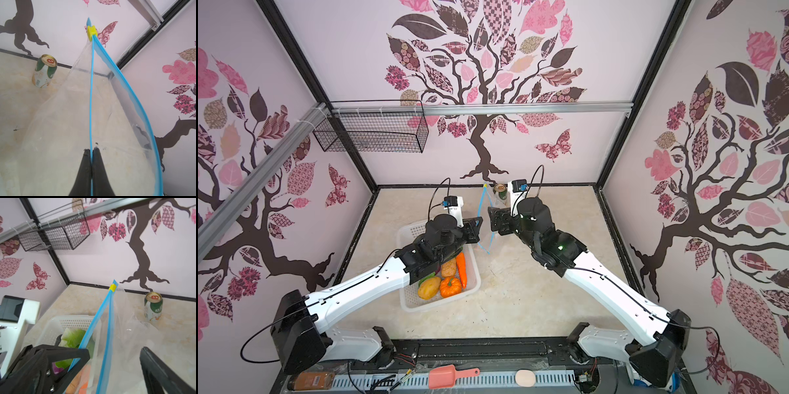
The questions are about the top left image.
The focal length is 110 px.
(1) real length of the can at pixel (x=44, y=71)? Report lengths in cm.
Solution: 12.0
